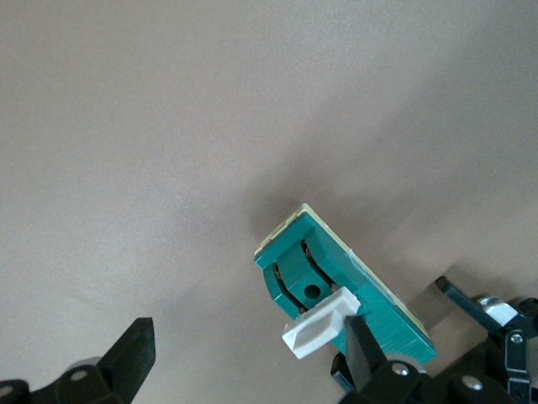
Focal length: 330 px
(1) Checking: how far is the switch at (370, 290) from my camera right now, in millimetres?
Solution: About 186 millimetres.
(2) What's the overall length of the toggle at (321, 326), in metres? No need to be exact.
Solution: About 0.04 metres.
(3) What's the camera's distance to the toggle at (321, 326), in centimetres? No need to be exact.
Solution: About 16 centimetres.
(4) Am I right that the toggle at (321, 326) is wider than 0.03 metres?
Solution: No.
